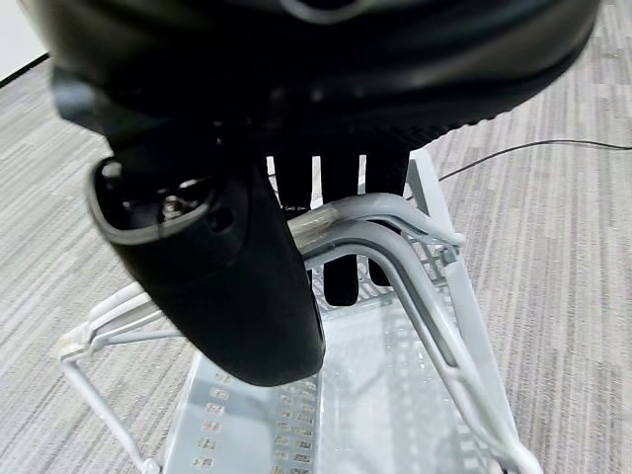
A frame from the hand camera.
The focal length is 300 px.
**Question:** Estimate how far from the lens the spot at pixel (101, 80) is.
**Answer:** Close to 0.05m.

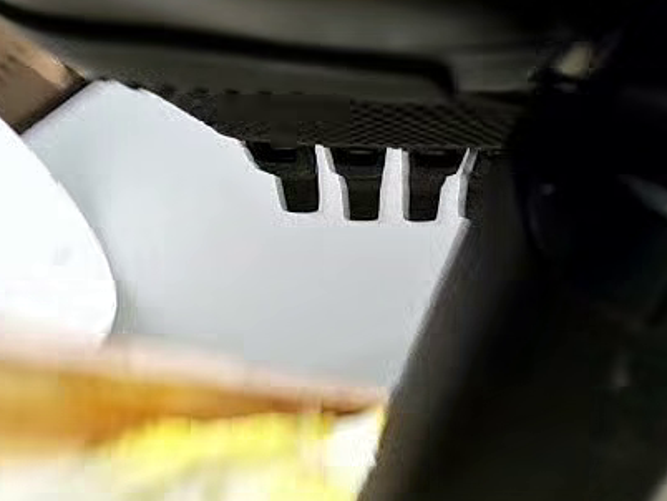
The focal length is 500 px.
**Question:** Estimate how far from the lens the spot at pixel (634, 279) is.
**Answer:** Close to 0.05m.

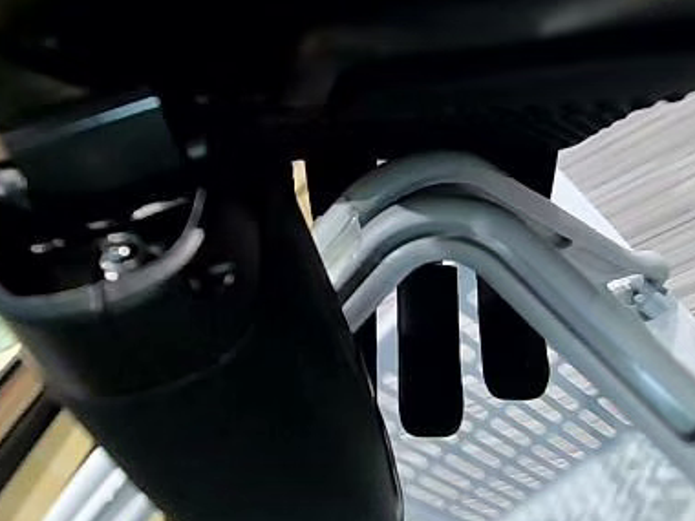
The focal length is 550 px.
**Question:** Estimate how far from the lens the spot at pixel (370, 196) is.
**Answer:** Close to 0.09m.

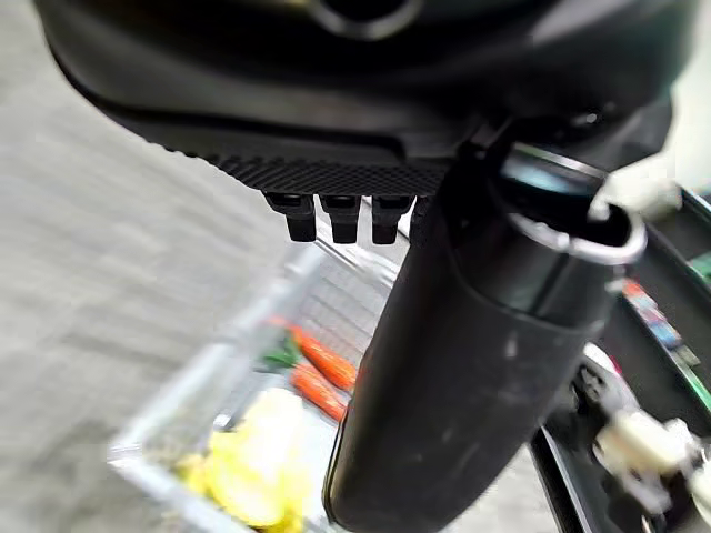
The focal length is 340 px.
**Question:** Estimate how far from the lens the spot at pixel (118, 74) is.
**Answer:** Close to 0.05m.

